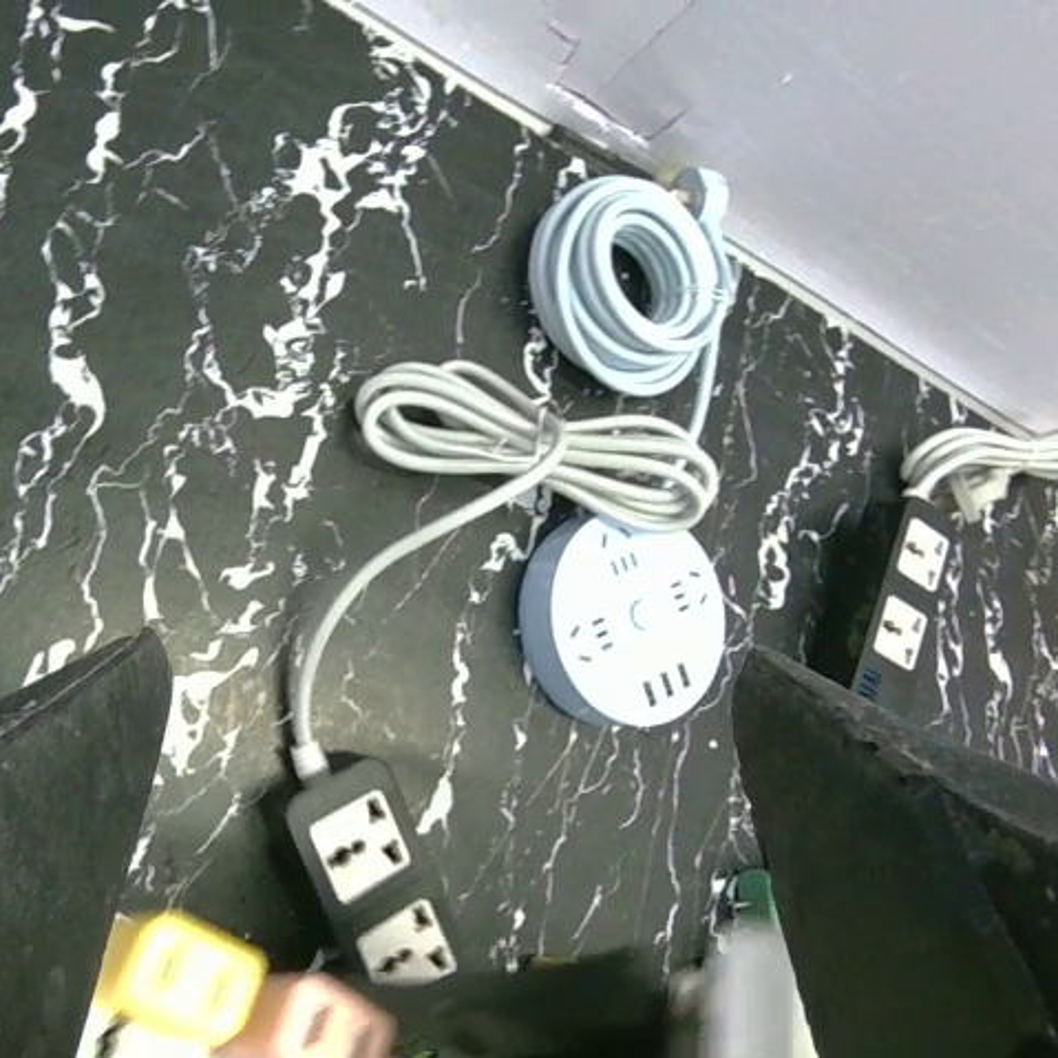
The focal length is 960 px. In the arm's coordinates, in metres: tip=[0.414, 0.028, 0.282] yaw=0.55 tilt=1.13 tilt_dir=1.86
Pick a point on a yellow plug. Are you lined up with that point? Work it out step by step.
Yellow plug: pixel (180, 977)
Going straight down, the gripper lands at: (122, 689)
Gap right in the image ≈ 0.004 m
Gap up in the image ≈ -0.086 m
Image right, in the arm's axes = (cos(yaw), sin(yaw)) = (cos(0.55), sin(0.55)) = (0.853, 0.523)
Image up, in the arm's axes = (-sin(yaw), cos(yaw)) = (-0.523, 0.853)
Move = gap right × image right + gap up × image up = 0.004 × (0.853, 0.523) + (-0.086) × (-0.523, 0.853) = (0.048, -0.071) m
Target = tip + move = (0.414, 0.028) + (0.048, -0.071) = (0.462, -0.043) m
Length of the move = √(0.048² + (-0.071)²) = 0.086 m
Lined up (within 0.02 m)? 0.086 ≥ 0.02, so no
